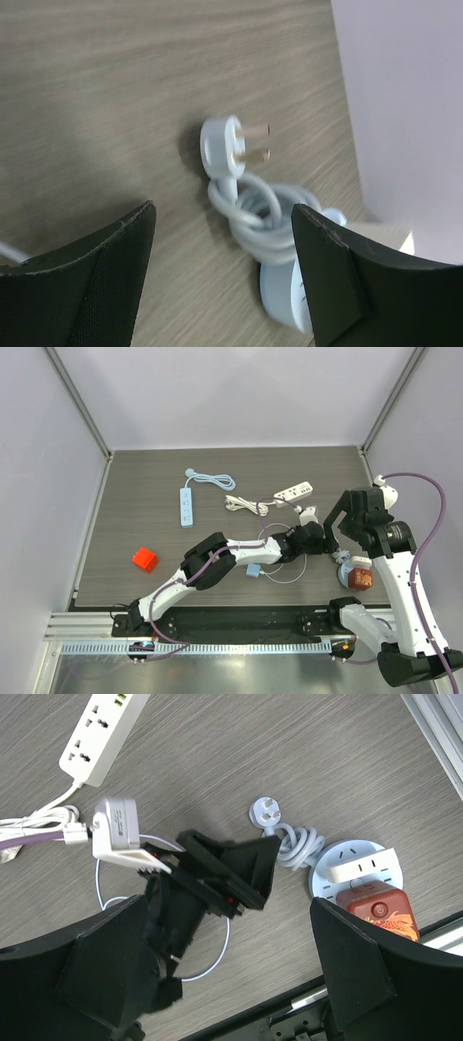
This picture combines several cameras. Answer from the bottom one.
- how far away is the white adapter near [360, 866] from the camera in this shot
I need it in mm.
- The distance between the lens and the white adapter near [360, 866] is 264 mm.
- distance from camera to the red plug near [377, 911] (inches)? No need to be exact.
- In camera coordinates, the red plug near [377, 911] has a depth of 10 in.
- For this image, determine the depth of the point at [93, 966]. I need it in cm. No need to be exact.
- The estimated depth of the point at [93, 966] from the camera is 9 cm.
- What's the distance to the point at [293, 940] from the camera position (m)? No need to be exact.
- The point at [293, 940] lies at roughly 0.37 m from the camera.
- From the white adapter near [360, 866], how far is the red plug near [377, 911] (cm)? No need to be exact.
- The white adapter near [360, 866] and the red plug near [377, 911] are 5 cm apart.
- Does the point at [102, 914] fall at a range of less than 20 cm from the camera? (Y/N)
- Y
